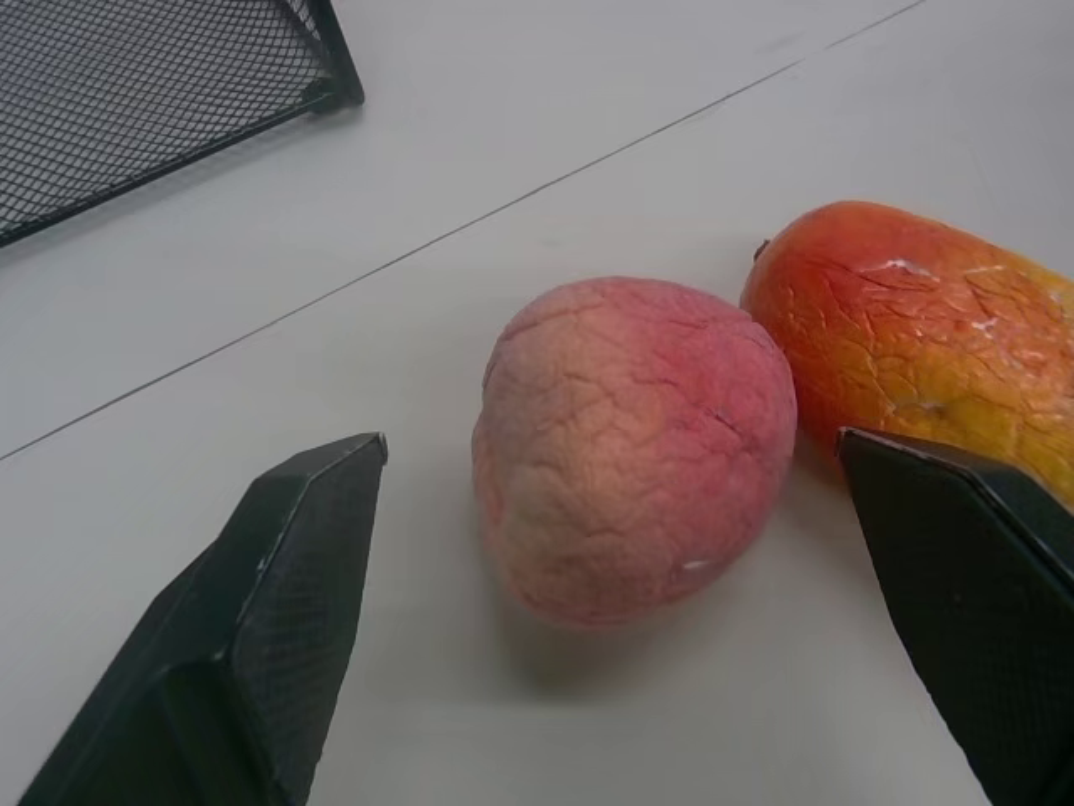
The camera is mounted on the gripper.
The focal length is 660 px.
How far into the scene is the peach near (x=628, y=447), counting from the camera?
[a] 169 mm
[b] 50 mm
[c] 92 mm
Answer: c
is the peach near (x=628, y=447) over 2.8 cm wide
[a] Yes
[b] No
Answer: a
